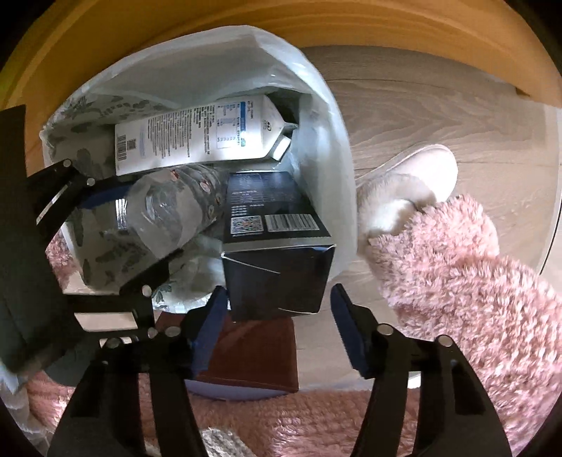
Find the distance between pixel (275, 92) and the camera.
Looks like 17.9 cm.

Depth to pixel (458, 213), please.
15.3 cm or so.

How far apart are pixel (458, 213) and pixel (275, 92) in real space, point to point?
Looks like 21.3 cm.

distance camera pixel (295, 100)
Depth: 17.5 cm.

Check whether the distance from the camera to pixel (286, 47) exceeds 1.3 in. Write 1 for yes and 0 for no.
1

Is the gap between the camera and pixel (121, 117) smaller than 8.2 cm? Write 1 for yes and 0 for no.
0

